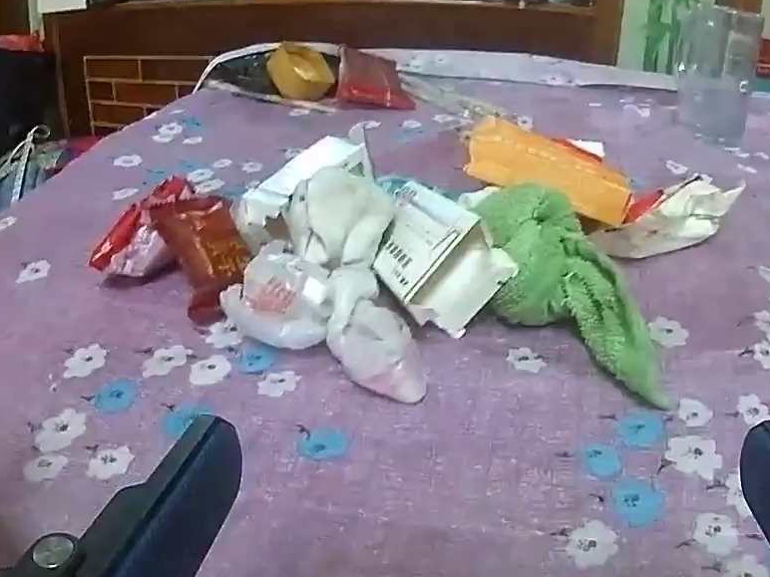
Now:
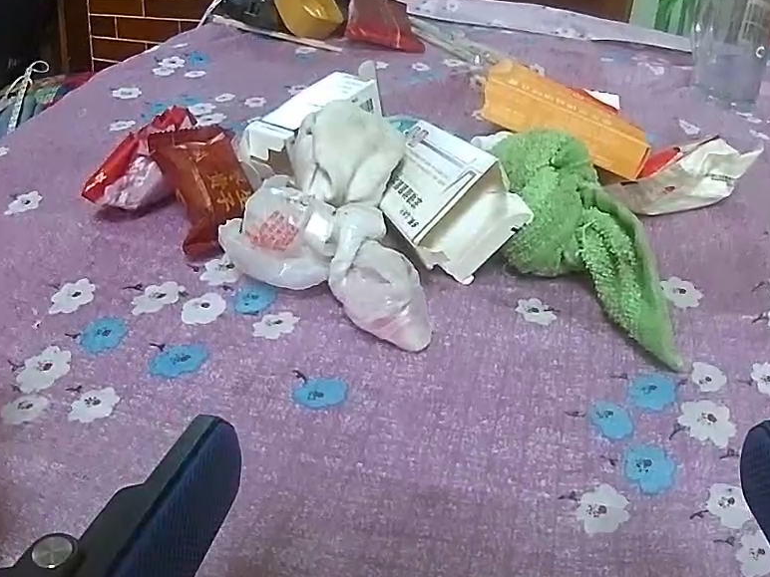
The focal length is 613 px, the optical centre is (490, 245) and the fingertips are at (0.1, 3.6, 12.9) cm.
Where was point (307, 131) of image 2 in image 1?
[300, 198]
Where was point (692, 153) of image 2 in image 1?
[675, 196]
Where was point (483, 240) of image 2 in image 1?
[471, 295]
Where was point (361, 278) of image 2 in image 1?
[357, 336]
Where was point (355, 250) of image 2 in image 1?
[350, 310]
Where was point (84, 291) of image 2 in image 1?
[96, 356]
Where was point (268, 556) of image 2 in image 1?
out of view
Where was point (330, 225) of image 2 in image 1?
[325, 288]
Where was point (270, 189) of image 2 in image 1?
[268, 256]
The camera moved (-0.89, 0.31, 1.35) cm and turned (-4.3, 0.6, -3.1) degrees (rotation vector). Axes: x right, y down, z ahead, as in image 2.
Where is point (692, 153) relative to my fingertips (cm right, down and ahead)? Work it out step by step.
Match in image 1: (675, 196)
Lens distortion: too large to triangulate
Depth by eye ≈ 34.8 cm
Right of the camera ≈ 12.0 cm
Down from the camera ≈ -5.4 cm
From the fingertips = (right, down, depth) - fingertips = (12.0, -5.4, 34.8) - (0.1, 3.6, 12.9) = (11.9, -9.0, 21.9) cm
Would closing now pinch that exact spot? no
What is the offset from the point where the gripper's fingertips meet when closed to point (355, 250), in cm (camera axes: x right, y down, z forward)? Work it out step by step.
Match in image 1: (350, 310)
Lens distortion: too large to triangulate
Depth by eye ≈ 24.4 cm
Right of the camera = (x - centre x) · depth / focal length = (355 - 490) · 24.4 / 613 = -5.4 cm
Down from the camera = (y - centre y) · depth / focal length = (250 - 245) · 24.4 / 613 = 0.2 cm
From the fingertips = (right, down, depth) - fingertips = (-5.4, 0.2, 24.4) - (0.1, 3.6, 12.9) = (-5.5, -3.4, 11.5) cm
Would closing now pinch that exact spot? no
